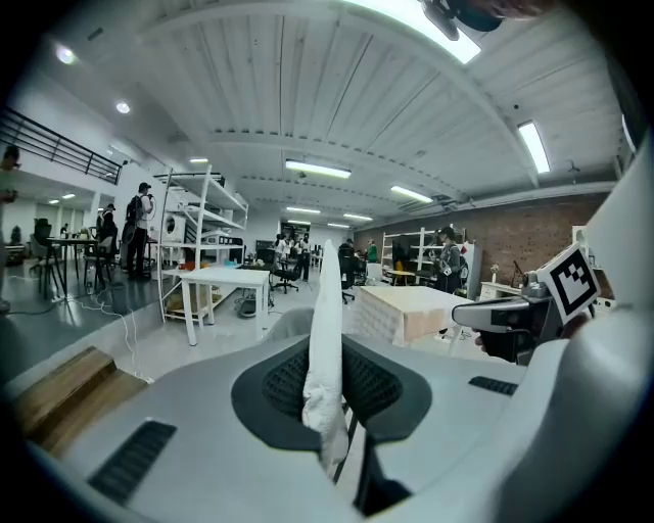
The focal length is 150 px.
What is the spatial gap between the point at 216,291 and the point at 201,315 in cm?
66.2

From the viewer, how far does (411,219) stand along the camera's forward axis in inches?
211.42

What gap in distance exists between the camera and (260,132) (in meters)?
2.042

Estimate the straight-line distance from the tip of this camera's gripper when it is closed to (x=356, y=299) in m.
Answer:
1.416

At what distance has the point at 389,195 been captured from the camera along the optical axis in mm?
4433

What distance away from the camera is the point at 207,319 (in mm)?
1819

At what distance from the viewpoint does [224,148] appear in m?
2.387

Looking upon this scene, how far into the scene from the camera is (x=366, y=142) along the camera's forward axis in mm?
2233

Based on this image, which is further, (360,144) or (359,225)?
(359,225)

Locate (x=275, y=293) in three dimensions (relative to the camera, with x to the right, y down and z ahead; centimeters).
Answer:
(-115.3, 83.8, 345.9)

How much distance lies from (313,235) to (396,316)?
5.619m

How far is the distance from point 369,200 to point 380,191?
0.896 meters

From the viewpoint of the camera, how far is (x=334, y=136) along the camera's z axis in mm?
2172

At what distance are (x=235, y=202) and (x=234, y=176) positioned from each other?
4.653 feet

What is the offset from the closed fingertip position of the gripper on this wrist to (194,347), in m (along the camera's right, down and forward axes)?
(-1.364, 0.887, 1.081)

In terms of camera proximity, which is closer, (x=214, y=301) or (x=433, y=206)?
(x=214, y=301)

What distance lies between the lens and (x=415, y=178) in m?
2.874

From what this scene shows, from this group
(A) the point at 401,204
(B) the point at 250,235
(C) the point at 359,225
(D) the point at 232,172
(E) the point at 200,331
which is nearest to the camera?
(E) the point at 200,331

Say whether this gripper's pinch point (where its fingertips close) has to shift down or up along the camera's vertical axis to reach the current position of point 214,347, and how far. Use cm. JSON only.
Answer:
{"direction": "down", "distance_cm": 89.8}

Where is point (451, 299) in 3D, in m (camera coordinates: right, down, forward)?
(1.029, 0.344, 1.035)

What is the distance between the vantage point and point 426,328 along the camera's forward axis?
32.69 inches

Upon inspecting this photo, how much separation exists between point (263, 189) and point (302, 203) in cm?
163.8

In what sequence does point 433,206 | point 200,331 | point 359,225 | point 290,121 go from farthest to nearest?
point 359,225, point 433,206, point 290,121, point 200,331

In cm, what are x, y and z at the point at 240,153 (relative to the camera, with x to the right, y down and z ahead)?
(-175.6, -217.6, 263.4)

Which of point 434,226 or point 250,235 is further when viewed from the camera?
point 250,235

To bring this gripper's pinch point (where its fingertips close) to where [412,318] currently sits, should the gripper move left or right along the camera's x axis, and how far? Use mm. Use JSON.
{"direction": "right", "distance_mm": 503}

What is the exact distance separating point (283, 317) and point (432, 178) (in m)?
4.143
